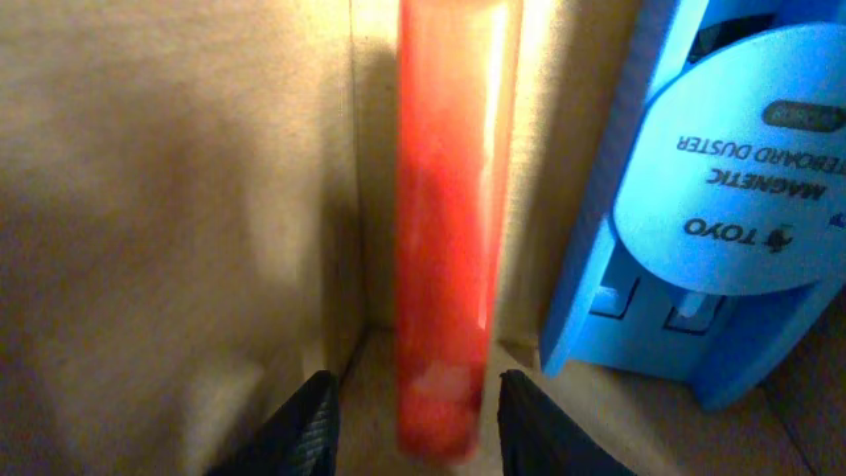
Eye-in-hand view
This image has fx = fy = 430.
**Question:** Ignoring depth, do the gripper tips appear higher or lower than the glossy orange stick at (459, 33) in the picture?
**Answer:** Lower.

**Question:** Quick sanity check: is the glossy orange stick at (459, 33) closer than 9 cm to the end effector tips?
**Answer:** Yes.

